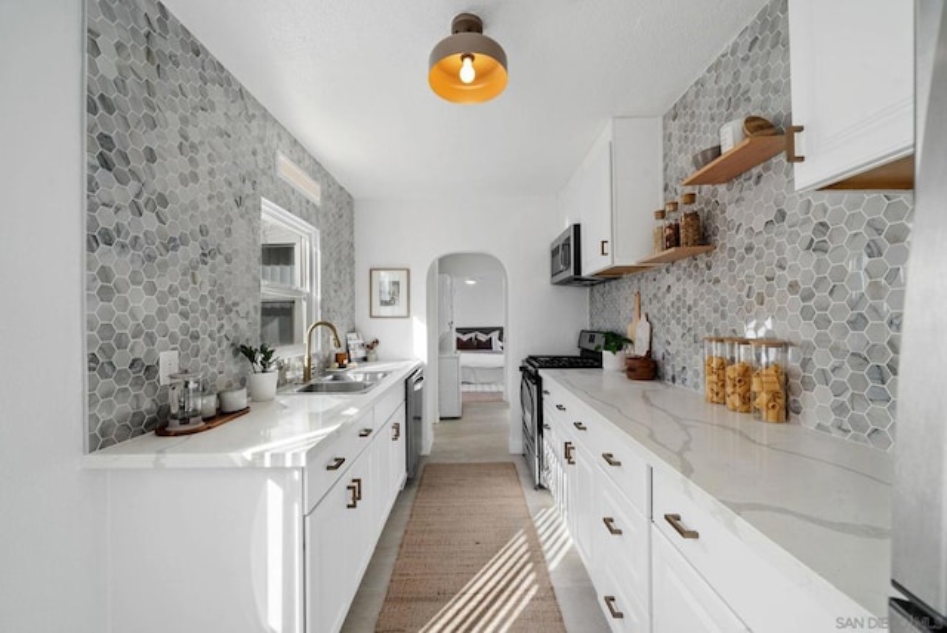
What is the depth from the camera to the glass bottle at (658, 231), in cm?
222.3
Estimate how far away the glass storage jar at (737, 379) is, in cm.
158.6
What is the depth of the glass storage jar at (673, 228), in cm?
203.7
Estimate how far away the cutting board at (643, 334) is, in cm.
266.0
